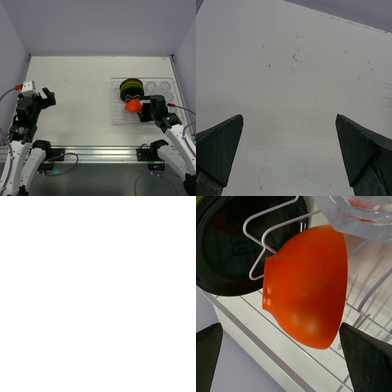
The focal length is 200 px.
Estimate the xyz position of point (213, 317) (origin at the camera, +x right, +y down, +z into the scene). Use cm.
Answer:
(-39.0, 11.4, 94.1)

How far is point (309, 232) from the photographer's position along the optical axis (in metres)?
0.16

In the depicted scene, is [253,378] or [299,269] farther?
[253,378]

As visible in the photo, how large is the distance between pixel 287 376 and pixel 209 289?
0.54m

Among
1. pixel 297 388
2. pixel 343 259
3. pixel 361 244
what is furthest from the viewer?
pixel 297 388

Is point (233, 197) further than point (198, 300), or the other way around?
point (198, 300)

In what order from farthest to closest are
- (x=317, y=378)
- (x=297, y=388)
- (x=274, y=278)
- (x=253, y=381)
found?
(x=253, y=381) > (x=297, y=388) > (x=317, y=378) > (x=274, y=278)

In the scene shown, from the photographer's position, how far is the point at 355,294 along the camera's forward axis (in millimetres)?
262

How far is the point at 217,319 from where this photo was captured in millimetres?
967

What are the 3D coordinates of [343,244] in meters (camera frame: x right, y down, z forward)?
(0.034, -0.035, 0.142)

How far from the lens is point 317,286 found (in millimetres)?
139

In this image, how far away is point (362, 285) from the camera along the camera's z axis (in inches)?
9.69

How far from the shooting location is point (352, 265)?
0.24 m

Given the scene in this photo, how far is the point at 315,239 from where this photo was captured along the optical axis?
147mm

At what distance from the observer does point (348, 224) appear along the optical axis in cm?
8.7

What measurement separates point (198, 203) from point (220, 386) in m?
0.87

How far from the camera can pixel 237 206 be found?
188 millimetres

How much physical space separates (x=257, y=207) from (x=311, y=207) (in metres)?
0.07

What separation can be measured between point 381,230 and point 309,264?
0.215ft

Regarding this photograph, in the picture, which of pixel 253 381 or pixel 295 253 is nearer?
pixel 295 253

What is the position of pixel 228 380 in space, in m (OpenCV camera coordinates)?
(-0.292, 0.386, 0.863)

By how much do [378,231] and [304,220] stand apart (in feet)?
0.57

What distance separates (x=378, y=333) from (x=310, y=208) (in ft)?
0.60
